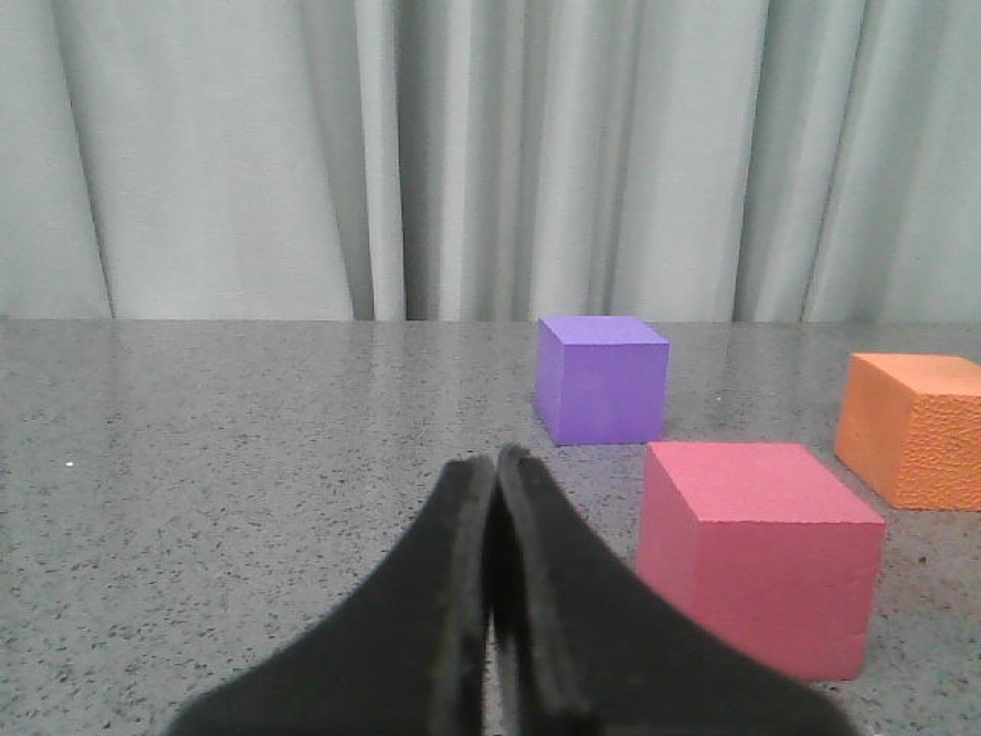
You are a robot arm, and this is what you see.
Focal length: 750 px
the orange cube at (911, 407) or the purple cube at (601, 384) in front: the orange cube
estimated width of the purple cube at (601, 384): 0.078 meters
